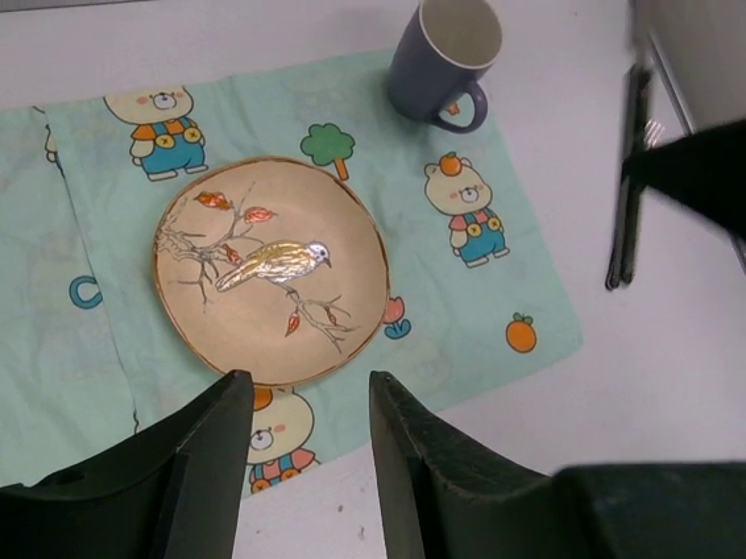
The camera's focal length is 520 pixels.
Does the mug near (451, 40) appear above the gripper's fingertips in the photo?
Yes

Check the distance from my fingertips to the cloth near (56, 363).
31.7 cm

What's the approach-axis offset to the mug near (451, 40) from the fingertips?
41.5 cm

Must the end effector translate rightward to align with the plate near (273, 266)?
No

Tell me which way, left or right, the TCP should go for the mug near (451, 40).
Right

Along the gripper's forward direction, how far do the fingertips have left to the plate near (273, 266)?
23.9 cm

